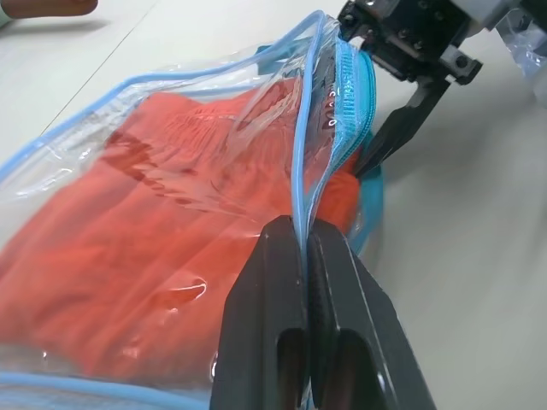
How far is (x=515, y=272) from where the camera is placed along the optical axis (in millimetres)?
147

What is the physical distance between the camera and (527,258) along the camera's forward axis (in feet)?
0.49

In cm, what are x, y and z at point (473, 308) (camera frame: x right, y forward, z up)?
(8.4, 13.9, -4.3)

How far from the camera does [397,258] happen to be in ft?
0.53

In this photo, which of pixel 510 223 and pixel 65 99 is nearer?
pixel 510 223

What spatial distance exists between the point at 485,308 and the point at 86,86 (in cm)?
37.3

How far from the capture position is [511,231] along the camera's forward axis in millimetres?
160

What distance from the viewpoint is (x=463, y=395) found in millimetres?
119

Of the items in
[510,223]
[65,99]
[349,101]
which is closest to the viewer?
[349,101]

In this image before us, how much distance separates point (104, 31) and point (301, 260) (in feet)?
1.57

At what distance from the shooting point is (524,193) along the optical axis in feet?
0.57

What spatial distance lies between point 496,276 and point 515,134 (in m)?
0.10

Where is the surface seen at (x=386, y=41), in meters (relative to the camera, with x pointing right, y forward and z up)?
(0.060, 0.176, 0.087)

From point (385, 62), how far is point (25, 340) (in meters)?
0.22

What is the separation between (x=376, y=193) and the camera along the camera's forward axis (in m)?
0.18

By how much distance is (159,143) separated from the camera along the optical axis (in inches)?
6.87

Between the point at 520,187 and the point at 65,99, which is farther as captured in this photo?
the point at 65,99

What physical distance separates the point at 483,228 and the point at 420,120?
6.6 centimetres

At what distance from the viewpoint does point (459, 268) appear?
152 millimetres

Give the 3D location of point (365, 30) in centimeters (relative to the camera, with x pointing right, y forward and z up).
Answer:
(4.9, 17.9, 9.4)

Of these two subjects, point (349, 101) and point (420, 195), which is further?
point (420, 195)

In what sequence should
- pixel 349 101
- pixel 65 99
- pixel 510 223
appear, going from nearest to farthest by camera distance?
pixel 349 101 → pixel 510 223 → pixel 65 99

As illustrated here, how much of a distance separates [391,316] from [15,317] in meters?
0.16
